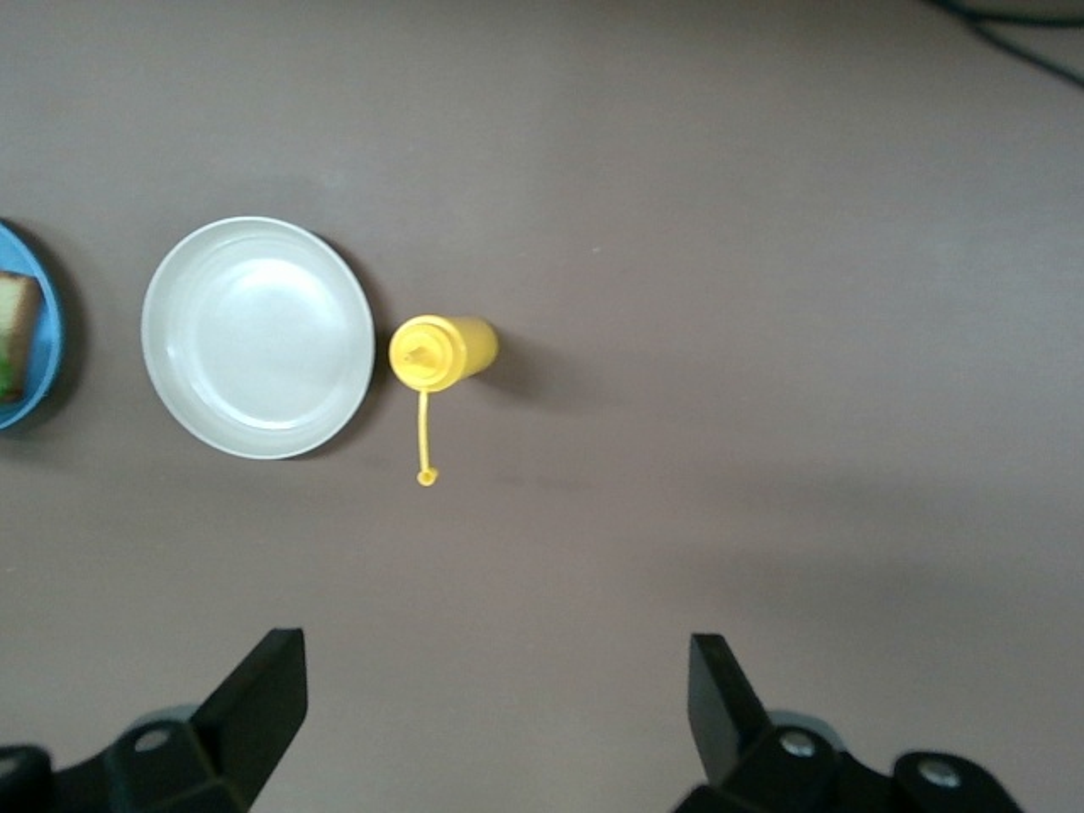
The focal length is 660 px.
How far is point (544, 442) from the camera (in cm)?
54.9
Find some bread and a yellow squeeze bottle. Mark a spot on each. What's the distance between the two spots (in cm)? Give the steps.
Bread: at (21, 295), depth ≈ 55.0 cm
Yellow squeeze bottle: at (437, 351), depth ≈ 39.7 cm
Offset across the image ≈ 38.4 cm
Depth offset = 55.0 − 39.7 = 15.3 cm
Distance = √(offset across the image² + depth offset²) = √(38.4² + 15.3²) = 41.3 cm
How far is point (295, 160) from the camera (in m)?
0.53
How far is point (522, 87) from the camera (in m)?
0.51
